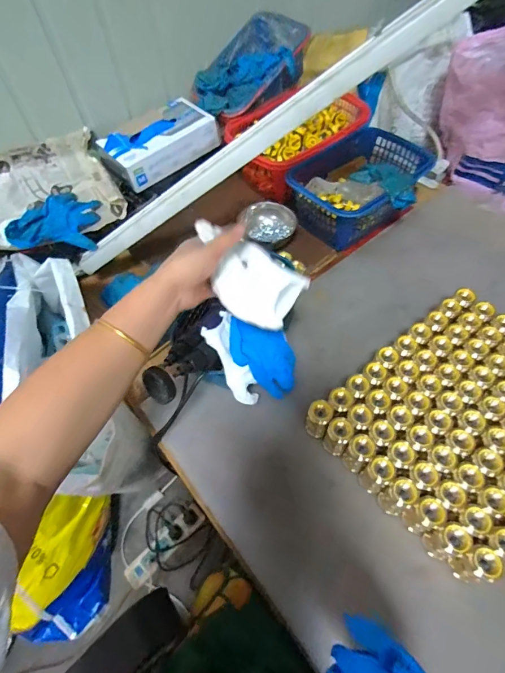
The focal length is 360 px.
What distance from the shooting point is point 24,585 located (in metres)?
0.728

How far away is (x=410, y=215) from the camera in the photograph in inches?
28.65

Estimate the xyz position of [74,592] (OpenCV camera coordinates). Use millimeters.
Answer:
(-419, 602, 845)

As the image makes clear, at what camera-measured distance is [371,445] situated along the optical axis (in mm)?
435

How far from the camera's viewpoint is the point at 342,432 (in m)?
0.463

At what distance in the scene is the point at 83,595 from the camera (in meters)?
0.863

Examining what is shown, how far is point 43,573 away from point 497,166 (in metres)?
1.244

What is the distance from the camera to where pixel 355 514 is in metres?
0.457

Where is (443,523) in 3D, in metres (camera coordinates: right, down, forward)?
(0.206, 0.202, 0.389)

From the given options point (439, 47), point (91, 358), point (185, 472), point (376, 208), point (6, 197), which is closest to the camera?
point (91, 358)

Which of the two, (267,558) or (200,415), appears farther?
(200,415)

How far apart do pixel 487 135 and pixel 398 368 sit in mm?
528

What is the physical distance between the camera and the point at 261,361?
1.573ft

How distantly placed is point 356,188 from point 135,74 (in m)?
0.523

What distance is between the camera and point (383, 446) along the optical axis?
453 mm

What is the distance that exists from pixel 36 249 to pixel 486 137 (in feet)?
2.862

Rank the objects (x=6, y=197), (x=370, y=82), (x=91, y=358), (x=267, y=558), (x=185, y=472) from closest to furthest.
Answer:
(x=91, y=358)
(x=267, y=558)
(x=185, y=472)
(x=6, y=197)
(x=370, y=82)

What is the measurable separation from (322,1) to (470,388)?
1158mm

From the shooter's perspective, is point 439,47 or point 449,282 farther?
point 439,47

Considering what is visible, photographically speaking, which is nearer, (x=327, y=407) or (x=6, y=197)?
(x=327, y=407)

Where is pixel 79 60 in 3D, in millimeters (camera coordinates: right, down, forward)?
(-317, -505, 659)

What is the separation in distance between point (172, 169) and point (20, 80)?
11.36 inches

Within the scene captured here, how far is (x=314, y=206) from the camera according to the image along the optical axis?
648 millimetres
